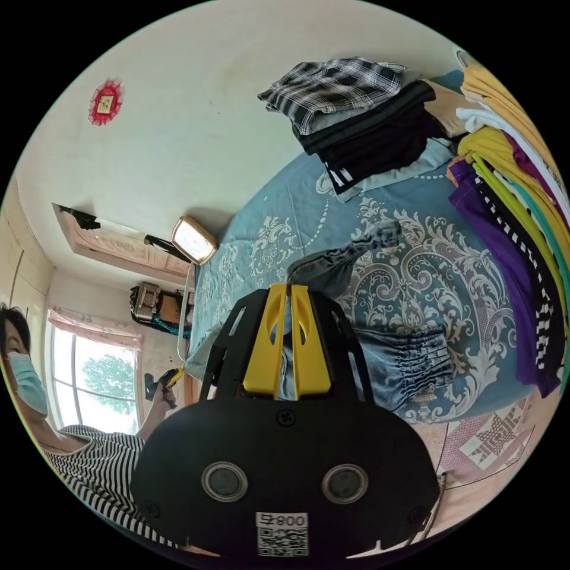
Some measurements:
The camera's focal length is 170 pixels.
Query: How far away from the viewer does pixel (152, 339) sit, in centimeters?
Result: 254.4 centimeters
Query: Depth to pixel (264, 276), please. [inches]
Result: 25.8 inches
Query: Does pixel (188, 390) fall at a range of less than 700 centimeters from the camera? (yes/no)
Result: Yes
